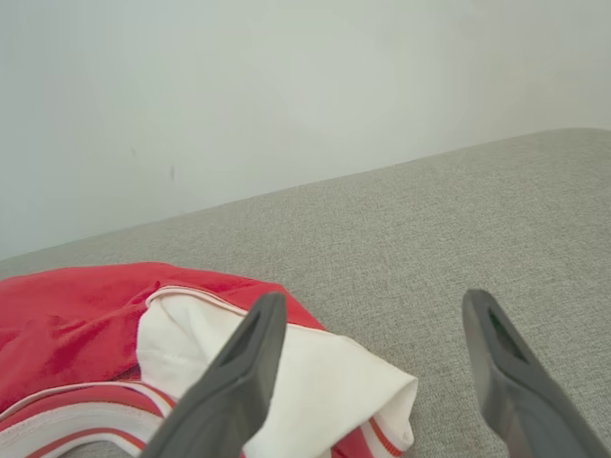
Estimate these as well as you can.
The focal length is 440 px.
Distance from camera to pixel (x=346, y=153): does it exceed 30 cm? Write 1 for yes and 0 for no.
1
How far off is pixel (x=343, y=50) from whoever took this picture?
56.2 cm
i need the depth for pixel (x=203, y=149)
60.9 cm
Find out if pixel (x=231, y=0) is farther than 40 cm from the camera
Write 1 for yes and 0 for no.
1
